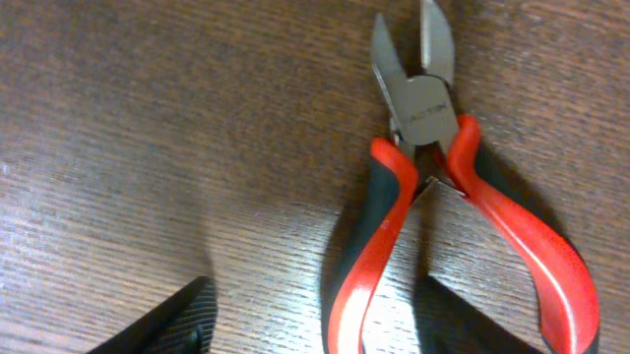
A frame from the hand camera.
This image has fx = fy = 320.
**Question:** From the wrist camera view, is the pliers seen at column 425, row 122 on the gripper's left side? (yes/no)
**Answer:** No

